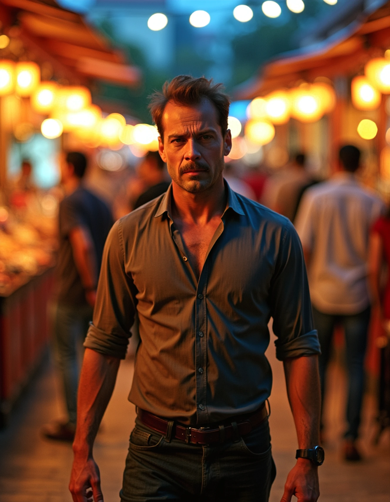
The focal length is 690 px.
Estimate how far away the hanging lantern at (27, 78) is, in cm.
753.9
